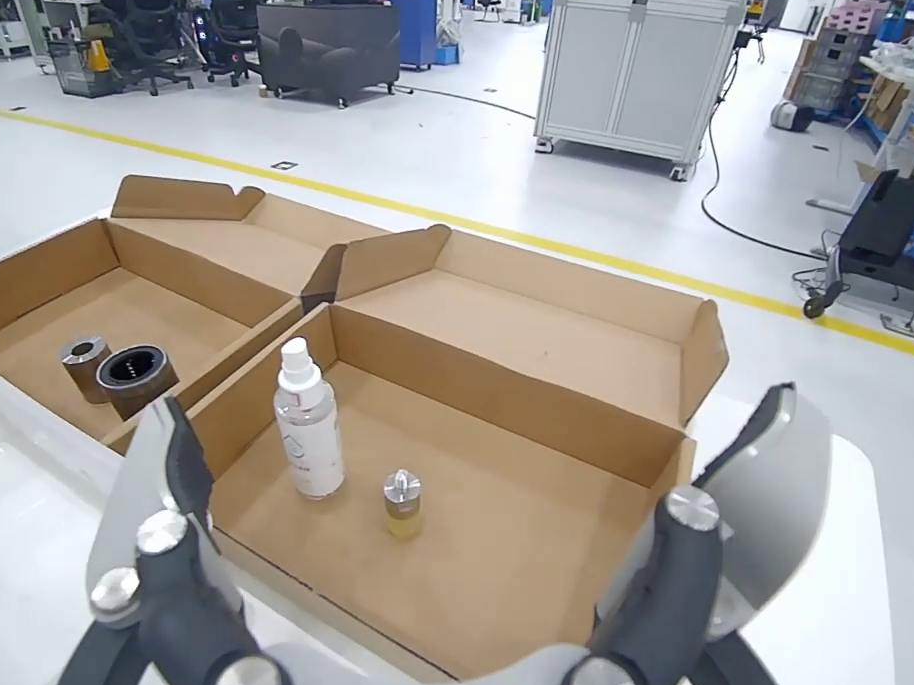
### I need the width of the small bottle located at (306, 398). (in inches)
1.5 in

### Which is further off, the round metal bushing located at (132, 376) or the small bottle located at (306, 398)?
The round metal bushing

